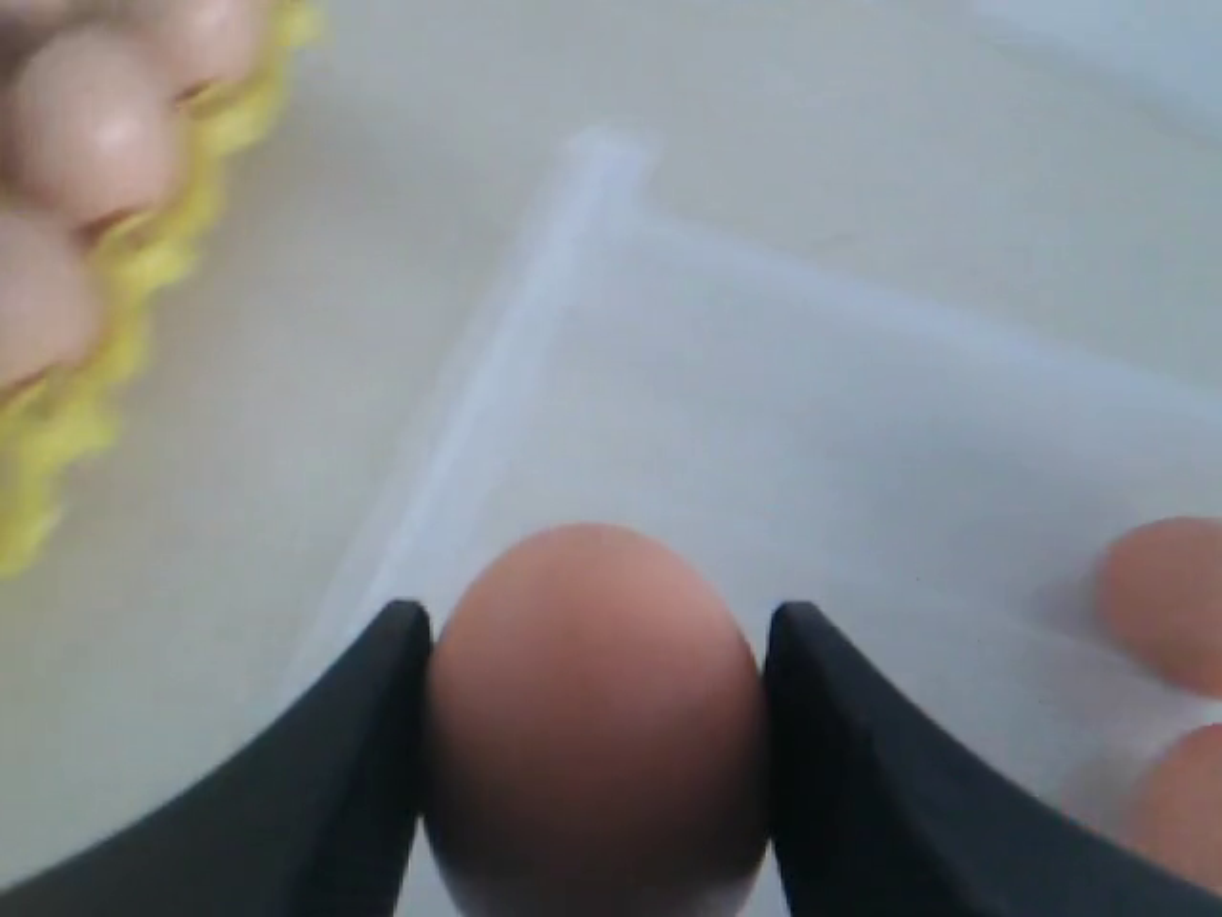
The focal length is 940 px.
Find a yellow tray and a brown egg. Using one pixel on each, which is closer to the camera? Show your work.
Yellow tray: pixel (134, 272), depth: about 23.1 cm
Brown egg: pixel (596, 696), depth: about 9.3 cm
Comparison: 9.3 < 23.1
Closer to the camera: brown egg
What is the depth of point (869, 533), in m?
0.271
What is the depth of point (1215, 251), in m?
0.325
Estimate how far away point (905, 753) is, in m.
0.084
